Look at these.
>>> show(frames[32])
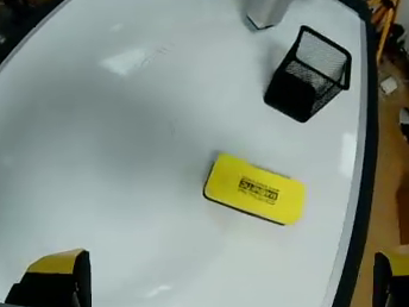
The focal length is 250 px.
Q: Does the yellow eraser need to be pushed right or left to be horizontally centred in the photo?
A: Left.
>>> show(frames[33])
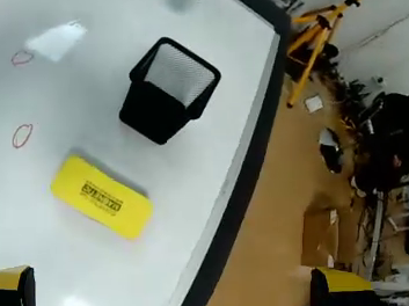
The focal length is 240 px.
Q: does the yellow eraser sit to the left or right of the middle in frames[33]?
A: Left.
